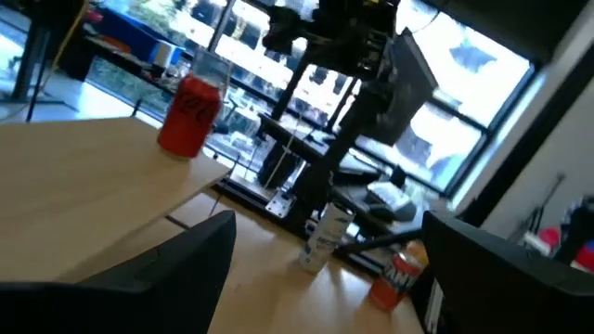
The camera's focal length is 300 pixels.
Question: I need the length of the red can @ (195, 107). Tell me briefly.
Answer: around 4.7 inches

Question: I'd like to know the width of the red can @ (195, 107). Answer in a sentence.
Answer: It measures about 2.6 inches.

